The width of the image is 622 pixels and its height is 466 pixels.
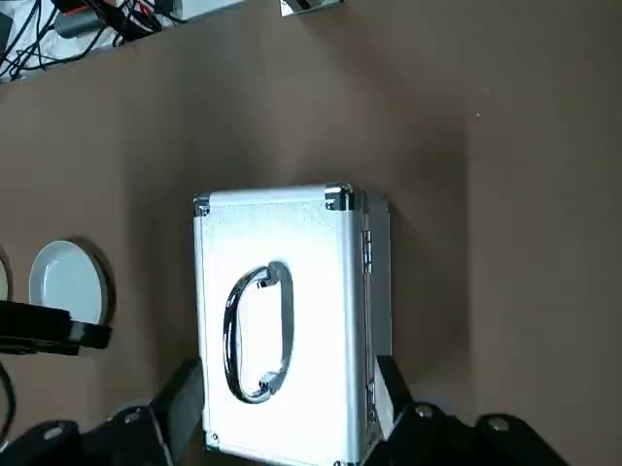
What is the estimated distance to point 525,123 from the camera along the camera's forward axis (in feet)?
1.25

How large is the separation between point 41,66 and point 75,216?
0.28 metres

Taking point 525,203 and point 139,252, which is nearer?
point 525,203

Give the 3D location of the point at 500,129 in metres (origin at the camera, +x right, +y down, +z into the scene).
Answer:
(0.195, -0.110, 0.389)

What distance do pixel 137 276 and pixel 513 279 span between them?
52.1 cm

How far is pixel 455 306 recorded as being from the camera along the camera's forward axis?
0.41 m

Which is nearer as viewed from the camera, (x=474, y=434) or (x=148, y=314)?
(x=474, y=434)

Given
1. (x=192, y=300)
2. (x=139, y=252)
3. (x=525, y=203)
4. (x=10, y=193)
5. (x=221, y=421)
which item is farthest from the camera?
(x=10, y=193)

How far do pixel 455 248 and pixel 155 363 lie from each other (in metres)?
0.47

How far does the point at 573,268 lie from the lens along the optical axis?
0.37m

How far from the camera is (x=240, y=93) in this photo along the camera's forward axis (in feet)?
1.66

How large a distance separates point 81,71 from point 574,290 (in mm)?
766

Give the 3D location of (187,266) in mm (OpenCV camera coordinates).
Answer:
(-182, 46, 548)

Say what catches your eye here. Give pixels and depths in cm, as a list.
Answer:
- slim handle (230, 340): 28.2 cm

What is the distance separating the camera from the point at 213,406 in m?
0.35

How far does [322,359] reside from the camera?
310 mm

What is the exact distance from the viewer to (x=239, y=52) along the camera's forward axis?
506 millimetres

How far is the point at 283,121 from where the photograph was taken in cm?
48.3
